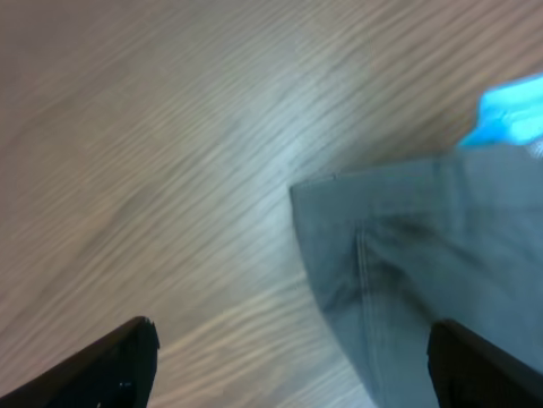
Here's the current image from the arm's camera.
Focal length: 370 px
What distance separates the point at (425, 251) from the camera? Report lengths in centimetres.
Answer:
Approximately 26.4 centimetres.
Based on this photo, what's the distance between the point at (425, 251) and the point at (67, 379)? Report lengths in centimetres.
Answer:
Looks like 24.9 centimetres.
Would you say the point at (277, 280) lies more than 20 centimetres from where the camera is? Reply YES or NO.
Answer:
YES.
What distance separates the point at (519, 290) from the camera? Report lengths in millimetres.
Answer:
Its depth is about 253 millimetres.
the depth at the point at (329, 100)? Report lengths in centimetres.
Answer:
That's 26.5 centimetres.
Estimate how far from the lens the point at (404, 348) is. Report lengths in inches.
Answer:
Its depth is about 10.8 inches.
